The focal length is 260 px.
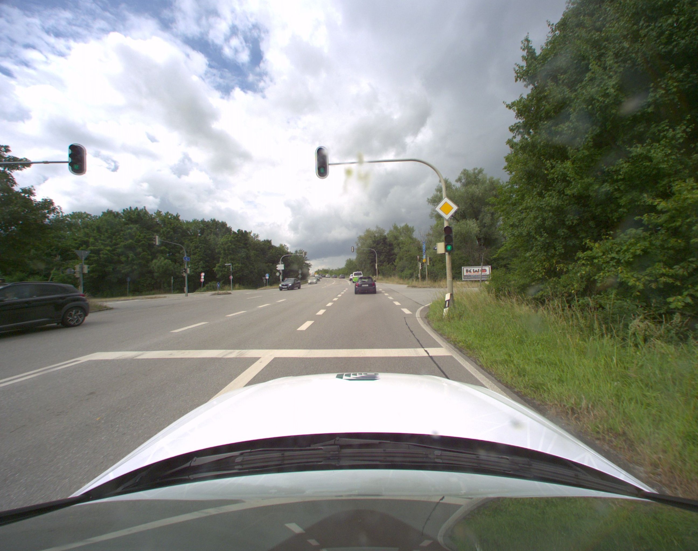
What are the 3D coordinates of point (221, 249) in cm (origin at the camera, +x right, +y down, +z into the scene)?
(-2356, -428, 4637)

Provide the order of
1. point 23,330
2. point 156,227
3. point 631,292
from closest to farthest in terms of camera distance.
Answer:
point 631,292 → point 23,330 → point 156,227

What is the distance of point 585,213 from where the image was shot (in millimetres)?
7985

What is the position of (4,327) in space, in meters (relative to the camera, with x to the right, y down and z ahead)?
(-9.56, 1.46, 7.15)

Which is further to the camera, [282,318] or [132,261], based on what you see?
[132,261]

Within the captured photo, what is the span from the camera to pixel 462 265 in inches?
1471

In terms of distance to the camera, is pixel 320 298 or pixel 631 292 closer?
pixel 631 292

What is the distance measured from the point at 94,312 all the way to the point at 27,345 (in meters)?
3.43

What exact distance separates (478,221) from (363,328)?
118 feet

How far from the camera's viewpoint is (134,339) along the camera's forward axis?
6675 mm

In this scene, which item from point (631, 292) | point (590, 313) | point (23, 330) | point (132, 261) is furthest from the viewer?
point (132, 261)

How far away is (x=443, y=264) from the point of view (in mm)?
39331

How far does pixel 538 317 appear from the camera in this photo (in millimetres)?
6290

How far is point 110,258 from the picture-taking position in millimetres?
39738

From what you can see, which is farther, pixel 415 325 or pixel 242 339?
pixel 415 325

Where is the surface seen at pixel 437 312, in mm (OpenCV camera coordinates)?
(2635, 1196, 8265)

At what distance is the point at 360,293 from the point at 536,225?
14.3 m

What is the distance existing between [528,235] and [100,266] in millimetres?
52441

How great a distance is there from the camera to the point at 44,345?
6.24 metres

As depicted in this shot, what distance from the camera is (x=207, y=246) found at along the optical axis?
49.3 meters

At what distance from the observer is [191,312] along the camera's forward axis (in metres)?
12.2

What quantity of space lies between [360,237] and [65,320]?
6672 cm

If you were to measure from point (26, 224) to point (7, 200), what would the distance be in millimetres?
4592
